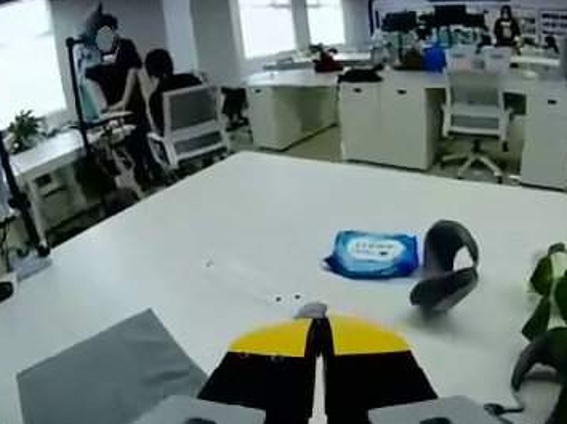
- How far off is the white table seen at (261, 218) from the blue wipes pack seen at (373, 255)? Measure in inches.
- 13.4 in
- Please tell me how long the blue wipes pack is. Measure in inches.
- 6.8 in
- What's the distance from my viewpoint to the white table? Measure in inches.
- 33.8 in
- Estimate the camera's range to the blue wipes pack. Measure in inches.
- 24.7 in
